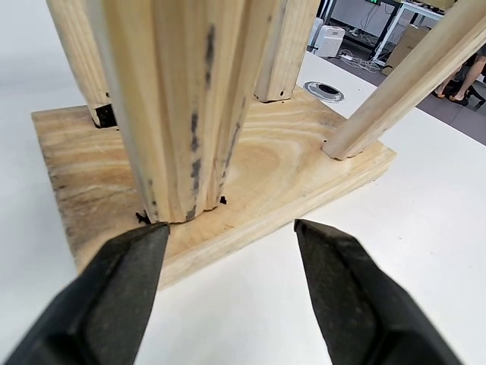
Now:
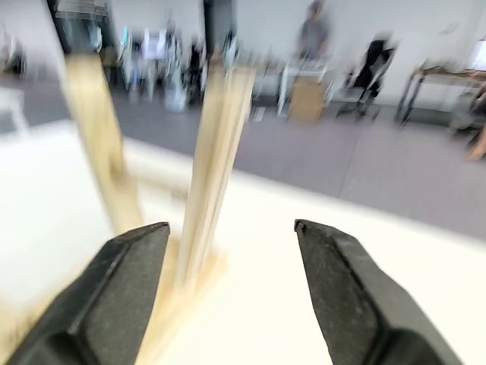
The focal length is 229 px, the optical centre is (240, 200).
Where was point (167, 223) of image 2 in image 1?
moved
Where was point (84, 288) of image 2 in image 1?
on the gripper
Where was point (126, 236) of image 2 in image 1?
on the gripper
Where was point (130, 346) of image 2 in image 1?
on the gripper
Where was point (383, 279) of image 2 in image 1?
on the gripper
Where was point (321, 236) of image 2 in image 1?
on the gripper
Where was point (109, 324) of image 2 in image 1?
on the gripper
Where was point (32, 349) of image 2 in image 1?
on the gripper
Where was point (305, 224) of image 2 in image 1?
on the gripper
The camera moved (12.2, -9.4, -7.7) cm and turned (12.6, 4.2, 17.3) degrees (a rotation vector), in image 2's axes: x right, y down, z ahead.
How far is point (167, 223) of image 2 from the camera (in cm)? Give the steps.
Same point in image 1: it moved, so can't triangulate
Estimated depth ~ 10.3 cm
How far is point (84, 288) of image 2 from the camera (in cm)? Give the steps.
Same point in image 1: it moves with the camera, so can't triangulate
Estimated depth ~ 5.7 cm
